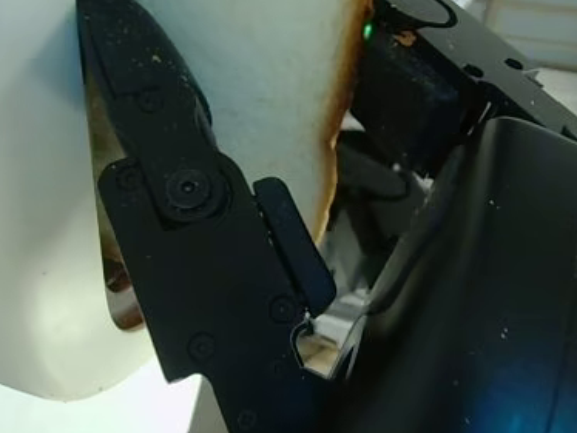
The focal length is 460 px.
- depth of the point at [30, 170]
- ~8.9 centimeters
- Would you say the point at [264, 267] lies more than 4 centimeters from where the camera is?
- yes
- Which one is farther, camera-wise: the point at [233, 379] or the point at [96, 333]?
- the point at [96, 333]
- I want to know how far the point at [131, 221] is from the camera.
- ~7.6 centimeters
